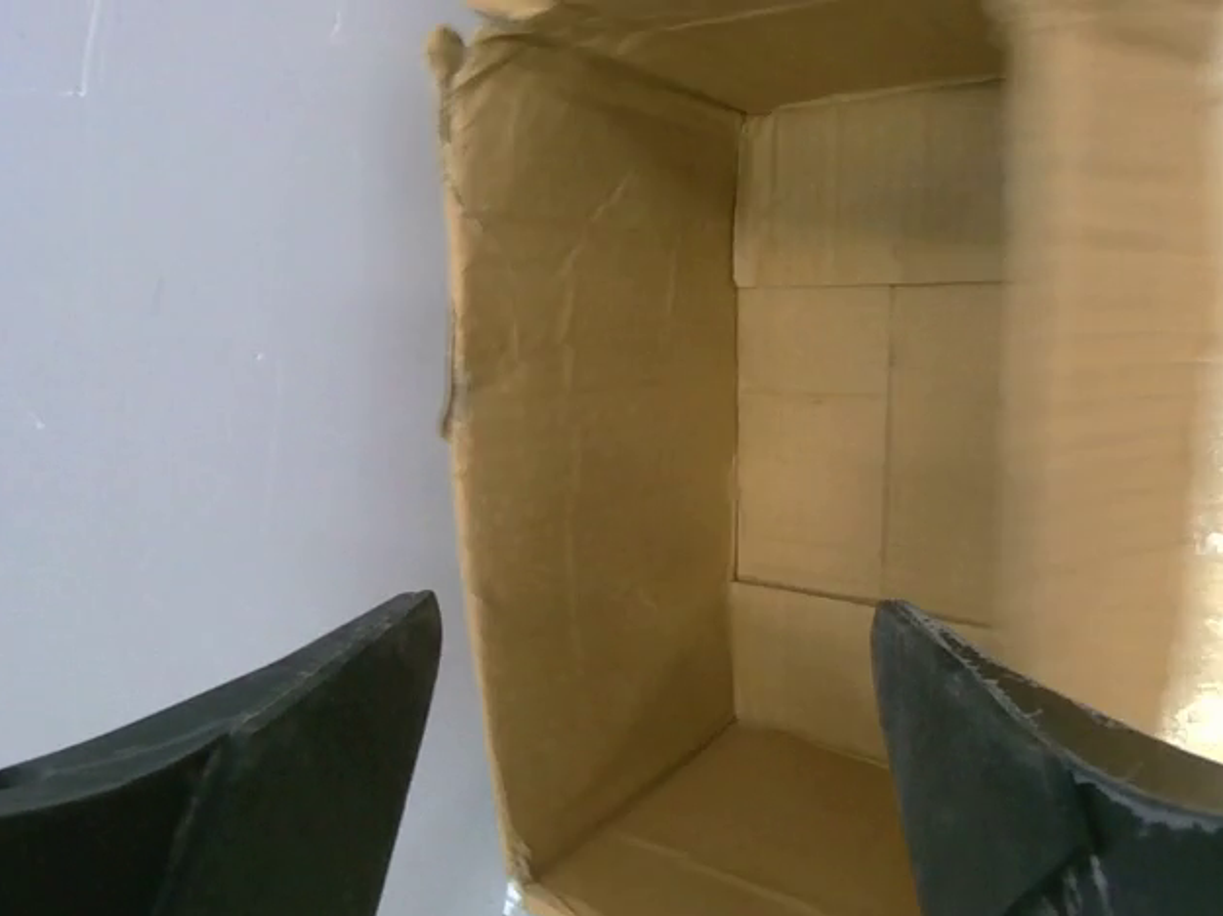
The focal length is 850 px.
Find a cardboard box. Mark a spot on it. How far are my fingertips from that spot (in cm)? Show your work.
Where the fingertips would meet: pixel (655, 612), depth ≈ 14.8 cm
Cardboard box: pixel (786, 428), depth ≈ 33.2 cm
Ahead = object depth − fingertip depth = 33.2 − 14.8 = 18.4 cm
Right of the fingertips ≈ 4.2 cm
Down from the fingertips ≈ -4.2 cm
Distance = √(ahead² + right² + down²) = √(18.4² + 4.2² + (-4.2)²) = 19.3 cm
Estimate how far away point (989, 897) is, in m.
0.089
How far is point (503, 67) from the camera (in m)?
0.222
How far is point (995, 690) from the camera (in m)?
0.097
